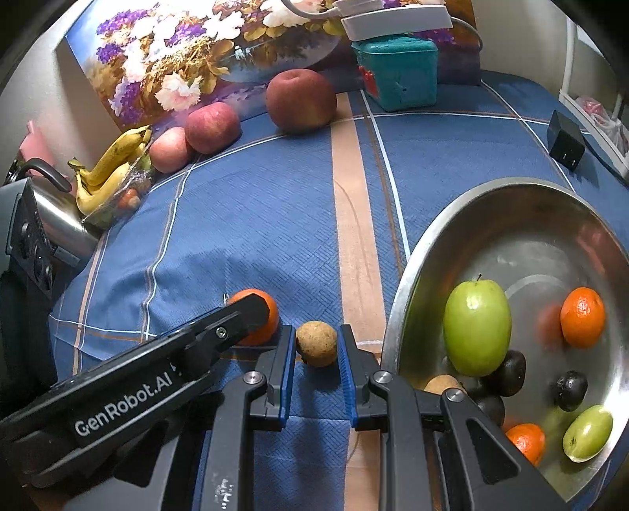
Input: depth of the tangerine at column 273, row 320
In inches, please.
Output: Around 5.6 inches.
Input: depth of the green apple at column 477, row 326
In inches, please.
Output: Around 3.6 inches.
Input: depth of pixel column 444, row 300
In inches, please.
Output: Around 4.9 inches.
Input: depth of pixel column 477, row 199
In inches, please.
Output: Around 4.6 inches.
